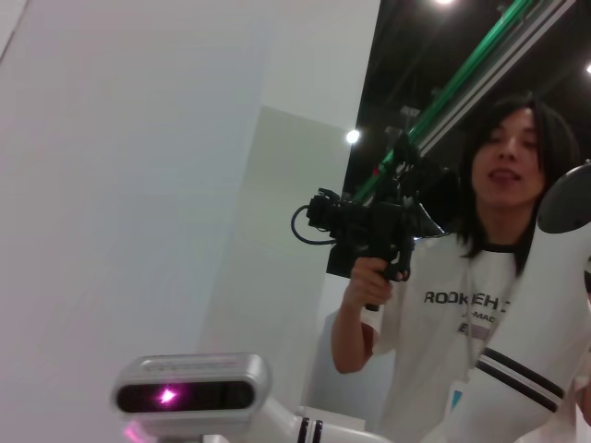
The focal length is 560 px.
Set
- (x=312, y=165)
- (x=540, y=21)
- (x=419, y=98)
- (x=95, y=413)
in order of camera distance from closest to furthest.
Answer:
(x=95, y=413) → (x=312, y=165) → (x=540, y=21) → (x=419, y=98)

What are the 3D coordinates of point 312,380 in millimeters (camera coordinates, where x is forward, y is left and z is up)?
(2107, -86, -586)

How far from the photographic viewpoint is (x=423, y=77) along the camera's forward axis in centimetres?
456.2

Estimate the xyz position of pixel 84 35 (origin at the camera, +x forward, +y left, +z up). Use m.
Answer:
(0.896, 0.323, 0.298)

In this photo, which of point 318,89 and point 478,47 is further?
point 478,47

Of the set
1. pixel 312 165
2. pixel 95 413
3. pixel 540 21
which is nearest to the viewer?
pixel 95 413

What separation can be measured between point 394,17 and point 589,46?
1259mm

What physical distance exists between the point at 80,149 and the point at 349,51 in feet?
4.977

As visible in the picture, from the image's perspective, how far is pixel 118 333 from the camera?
32.23 inches

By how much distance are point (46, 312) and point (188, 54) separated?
0.465 metres

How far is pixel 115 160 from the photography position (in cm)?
87.5

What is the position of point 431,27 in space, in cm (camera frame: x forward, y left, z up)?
(398.4, -99.8, 138.7)

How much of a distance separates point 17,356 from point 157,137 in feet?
1.242

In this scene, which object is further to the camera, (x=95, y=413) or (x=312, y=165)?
(x=312, y=165)

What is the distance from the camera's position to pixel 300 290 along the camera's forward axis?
1.882 meters

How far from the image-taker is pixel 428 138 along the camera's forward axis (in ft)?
13.837

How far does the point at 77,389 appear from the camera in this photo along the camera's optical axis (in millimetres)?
785

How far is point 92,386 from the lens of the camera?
79.1cm

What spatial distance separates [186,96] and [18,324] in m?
0.428

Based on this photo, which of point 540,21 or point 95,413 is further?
point 540,21

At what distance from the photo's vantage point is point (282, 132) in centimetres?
200.0

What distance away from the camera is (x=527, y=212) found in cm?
103.5

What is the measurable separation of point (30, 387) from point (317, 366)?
58.07 inches
